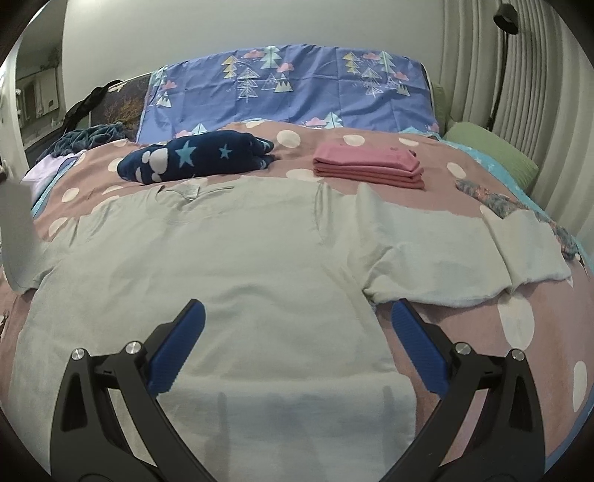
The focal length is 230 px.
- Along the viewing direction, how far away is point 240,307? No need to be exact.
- 18 centimetres
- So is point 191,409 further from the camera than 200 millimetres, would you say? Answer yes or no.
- No
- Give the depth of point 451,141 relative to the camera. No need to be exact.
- 92 centimetres
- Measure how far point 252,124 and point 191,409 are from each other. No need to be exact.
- 75 centimetres
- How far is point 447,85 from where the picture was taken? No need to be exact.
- 104 centimetres
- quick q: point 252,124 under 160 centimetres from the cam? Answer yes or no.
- Yes
